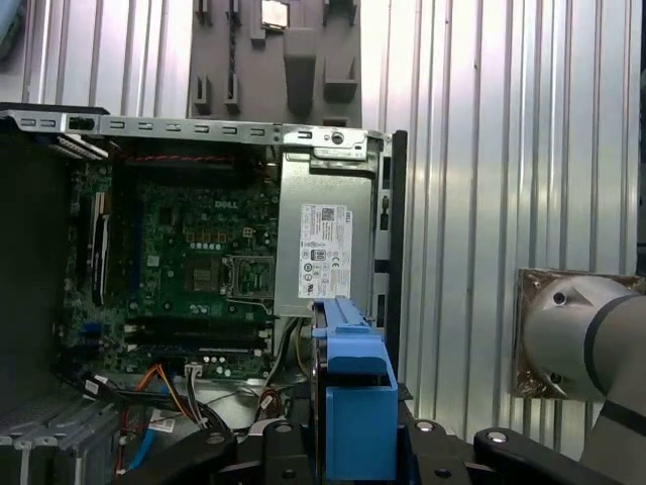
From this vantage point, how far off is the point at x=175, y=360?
Its depth is about 17.7 in.
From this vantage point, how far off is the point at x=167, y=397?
Its depth is about 16.2 in.
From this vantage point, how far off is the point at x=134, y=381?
Its depth is about 17.9 in.
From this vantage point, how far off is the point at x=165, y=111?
Its depth is about 19.3 in.
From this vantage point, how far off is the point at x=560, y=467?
Its depth is about 3.7 in.
